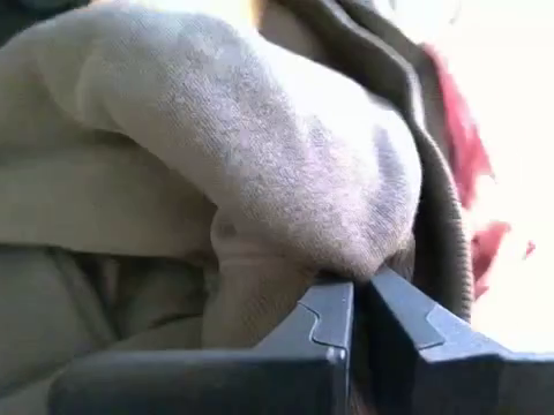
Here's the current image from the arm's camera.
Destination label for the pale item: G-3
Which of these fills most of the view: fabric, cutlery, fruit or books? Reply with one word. Fabric
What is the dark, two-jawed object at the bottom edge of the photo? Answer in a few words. A robot-style gripper
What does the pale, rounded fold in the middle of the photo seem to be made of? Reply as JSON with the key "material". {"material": "cloth"}
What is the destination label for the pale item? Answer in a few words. G-3
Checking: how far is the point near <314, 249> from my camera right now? 9.1 centimetres.
